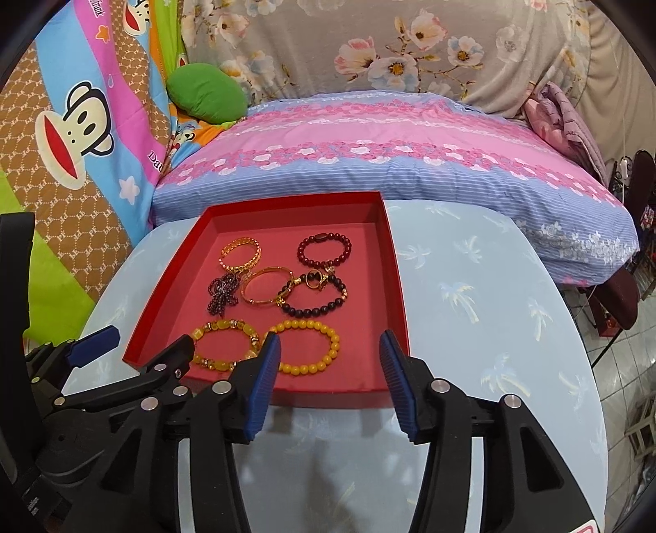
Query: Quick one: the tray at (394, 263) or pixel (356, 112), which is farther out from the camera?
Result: pixel (356, 112)
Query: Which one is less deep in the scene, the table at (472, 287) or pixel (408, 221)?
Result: table at (472, 287)
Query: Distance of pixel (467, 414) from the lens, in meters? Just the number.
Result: 0.059
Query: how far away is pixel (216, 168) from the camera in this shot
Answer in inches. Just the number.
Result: 18.1
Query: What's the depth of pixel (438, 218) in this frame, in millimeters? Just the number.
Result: 329
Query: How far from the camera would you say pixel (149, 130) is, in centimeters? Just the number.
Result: 42.7
